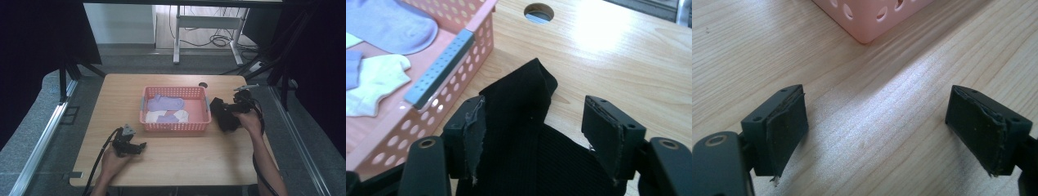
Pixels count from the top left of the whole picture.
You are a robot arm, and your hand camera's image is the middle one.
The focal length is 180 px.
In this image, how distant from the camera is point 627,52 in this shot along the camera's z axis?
0.852ft

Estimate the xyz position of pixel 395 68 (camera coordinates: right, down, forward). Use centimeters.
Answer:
(-15.3, -3.7, 21.9)

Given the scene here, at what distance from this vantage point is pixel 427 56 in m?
0.243

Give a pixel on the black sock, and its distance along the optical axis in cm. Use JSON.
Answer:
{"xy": [525, 89], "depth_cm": 19.7}

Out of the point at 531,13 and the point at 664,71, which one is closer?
the point at 664,71

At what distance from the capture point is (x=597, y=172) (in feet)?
0.598

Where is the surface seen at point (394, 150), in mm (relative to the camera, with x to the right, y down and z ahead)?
(-104, 44, 148)

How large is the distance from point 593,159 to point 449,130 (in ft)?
0.552

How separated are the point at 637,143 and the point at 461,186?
166 mm

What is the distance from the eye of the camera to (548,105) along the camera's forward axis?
21.2 centimetres

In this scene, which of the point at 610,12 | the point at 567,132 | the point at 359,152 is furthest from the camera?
the point at 610,12

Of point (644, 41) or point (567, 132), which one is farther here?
point (644, 41)

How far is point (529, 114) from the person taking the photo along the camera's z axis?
0.665ft

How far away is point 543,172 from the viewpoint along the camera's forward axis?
18.2cm

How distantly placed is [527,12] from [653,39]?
202mm

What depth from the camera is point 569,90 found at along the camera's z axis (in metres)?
0.228

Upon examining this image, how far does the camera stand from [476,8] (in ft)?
0.700

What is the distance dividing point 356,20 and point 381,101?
14.9cm
